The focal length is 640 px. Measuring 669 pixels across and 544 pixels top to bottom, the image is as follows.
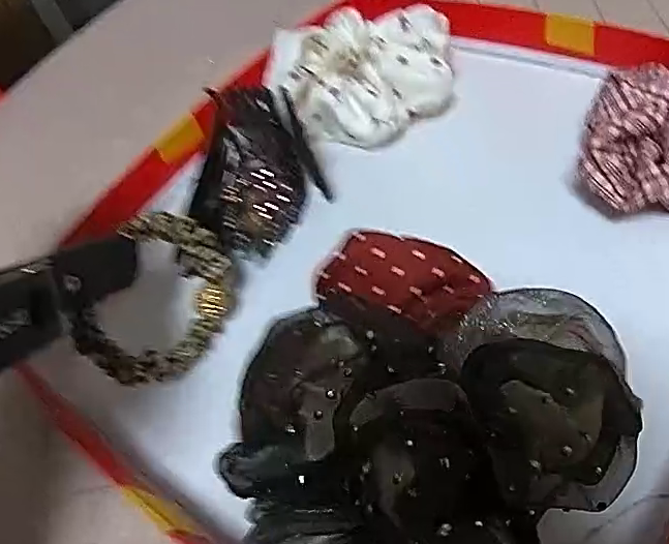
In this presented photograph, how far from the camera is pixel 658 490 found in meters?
0.150

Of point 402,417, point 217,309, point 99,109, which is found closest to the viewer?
point 402,417

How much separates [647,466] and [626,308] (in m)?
0.055

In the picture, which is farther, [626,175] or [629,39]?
[629,39]

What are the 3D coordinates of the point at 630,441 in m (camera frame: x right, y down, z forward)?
(0.056, 0.032, 0.108)

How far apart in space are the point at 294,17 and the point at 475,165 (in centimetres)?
23.3

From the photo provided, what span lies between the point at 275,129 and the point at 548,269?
0.122 meters

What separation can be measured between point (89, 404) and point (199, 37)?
31.3 cm

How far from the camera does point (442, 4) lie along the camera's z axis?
1.026ft

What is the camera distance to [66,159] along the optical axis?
39.7cm

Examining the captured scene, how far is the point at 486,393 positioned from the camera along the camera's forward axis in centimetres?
10.1

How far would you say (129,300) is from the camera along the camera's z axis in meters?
0.253

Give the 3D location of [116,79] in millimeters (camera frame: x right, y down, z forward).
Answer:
(-174, -152, 462)

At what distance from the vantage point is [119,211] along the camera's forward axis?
0.289 metres

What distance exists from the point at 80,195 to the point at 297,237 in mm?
171

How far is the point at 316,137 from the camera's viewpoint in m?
0.291

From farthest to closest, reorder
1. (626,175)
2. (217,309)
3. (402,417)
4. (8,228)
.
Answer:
(8,228)
(217,309)
(626,175)
(402,417)

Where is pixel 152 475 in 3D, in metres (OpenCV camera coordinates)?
(-0.065, 0.067, 0.207)

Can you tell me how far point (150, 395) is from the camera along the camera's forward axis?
8.95 inches

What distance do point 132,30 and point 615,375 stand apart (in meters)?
0.546

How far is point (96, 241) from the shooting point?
20.3cm

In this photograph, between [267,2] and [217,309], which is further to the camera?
[267,2]

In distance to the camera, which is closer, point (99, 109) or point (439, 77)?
point (439, 77)
